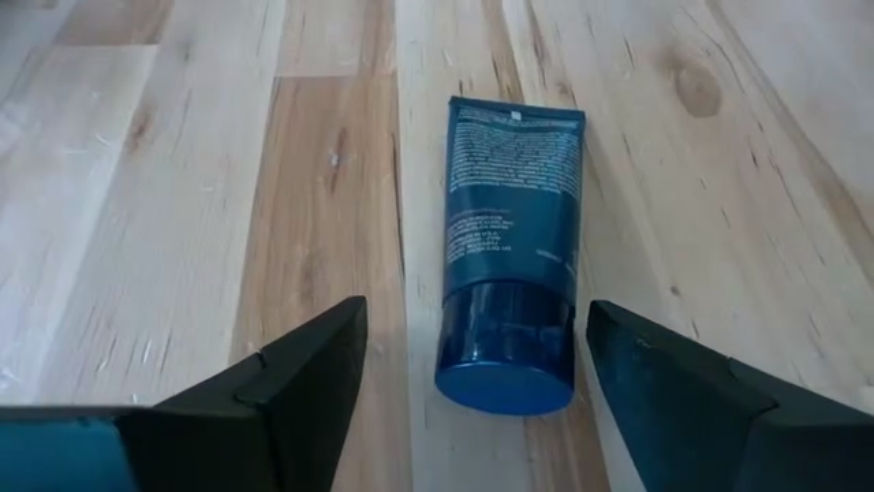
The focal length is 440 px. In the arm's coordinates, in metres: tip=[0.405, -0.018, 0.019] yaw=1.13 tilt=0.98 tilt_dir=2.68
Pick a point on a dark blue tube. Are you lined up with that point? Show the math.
Dark blue tube: at (508, 253)
Where the gripper would land if lowered straight down: (480, 327)
Error right in the image ~ 0.005 m
Error up in the image ~ 0.008 m
Image right, in the arm's axes = (cos(yaw), sin(yaw)) = (cos(1.13), sin(1.13)) = (0.427, 0.904)
Image up, in the arm's axes = (-sin(yaw), cos(yaw)) = (-0.904, 0.427)
Move = error right * image right + error up * image up = 0.005 * (0.427, 0.904) + 0.008 * (-0.904, 0.427) = (-0.005, 0.008) m
Target = tip + move = (0.405, -0.018) + (-0.005, 0.008) = (0.400, -0.010) m
Distance to move = sqrt((-0.005)**2 + 0.008**2) = 0.009 m
Lined up (within 0.02 m)? 0.009 < 0.02, so yes
